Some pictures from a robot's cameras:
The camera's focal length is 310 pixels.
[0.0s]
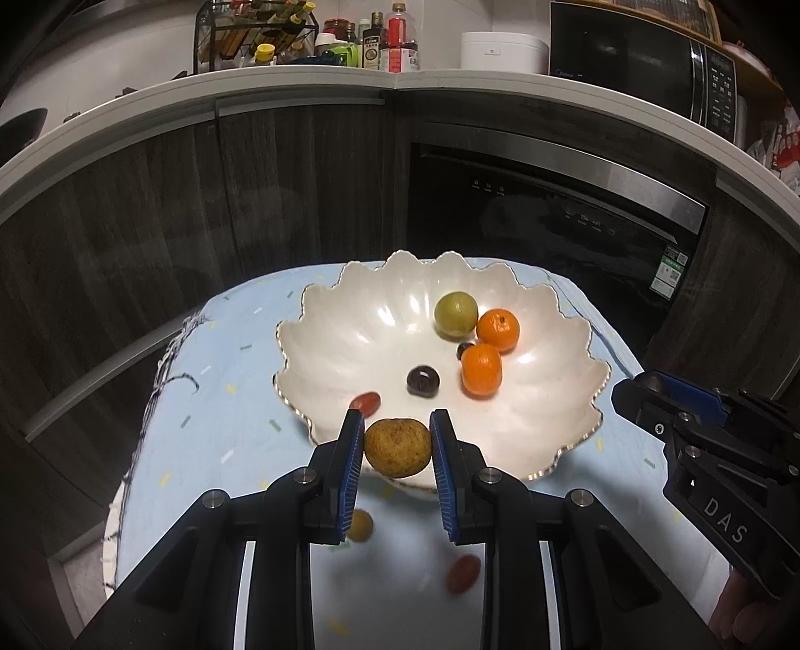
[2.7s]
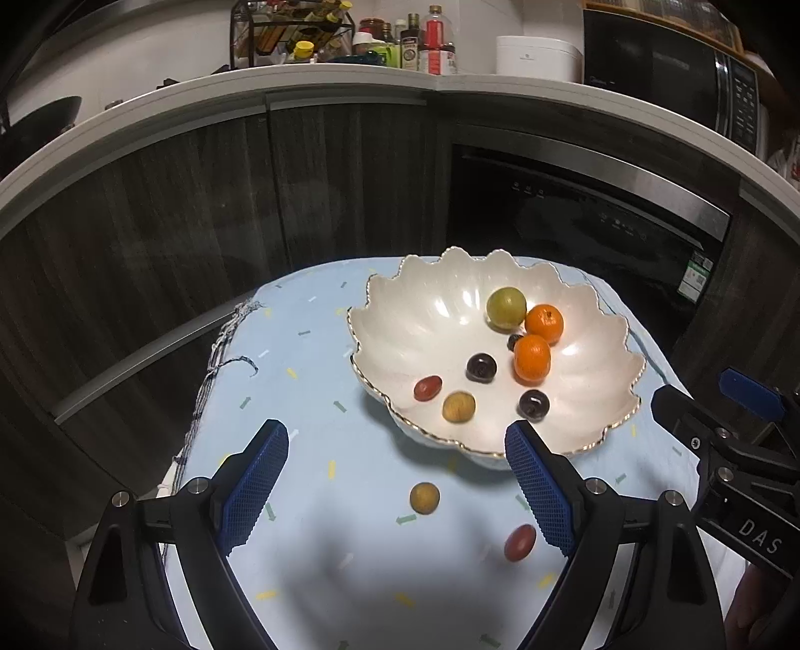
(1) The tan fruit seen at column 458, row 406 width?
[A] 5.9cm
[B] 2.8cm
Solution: B
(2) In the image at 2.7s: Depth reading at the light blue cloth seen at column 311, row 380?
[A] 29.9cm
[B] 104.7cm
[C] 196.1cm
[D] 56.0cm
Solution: A
